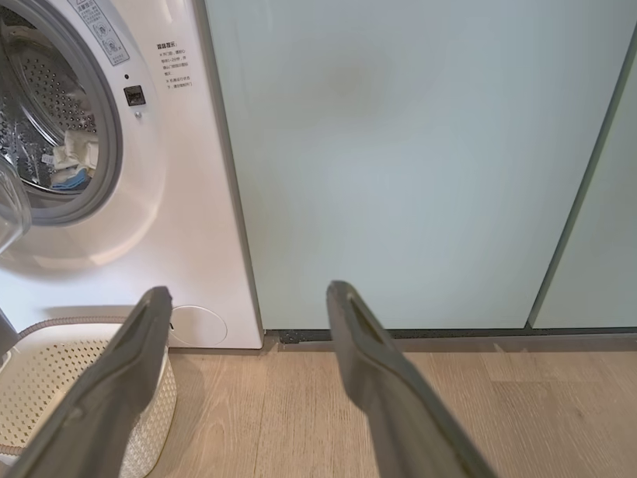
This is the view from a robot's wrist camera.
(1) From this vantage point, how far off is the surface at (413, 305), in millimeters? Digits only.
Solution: 618
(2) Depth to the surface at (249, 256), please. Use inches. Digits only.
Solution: 23
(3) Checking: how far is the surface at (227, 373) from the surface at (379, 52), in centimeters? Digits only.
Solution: 56
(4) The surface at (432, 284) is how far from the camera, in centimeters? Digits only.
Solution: 59
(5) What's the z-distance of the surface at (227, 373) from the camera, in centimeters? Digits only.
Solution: 68
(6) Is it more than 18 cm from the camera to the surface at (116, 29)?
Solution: yes
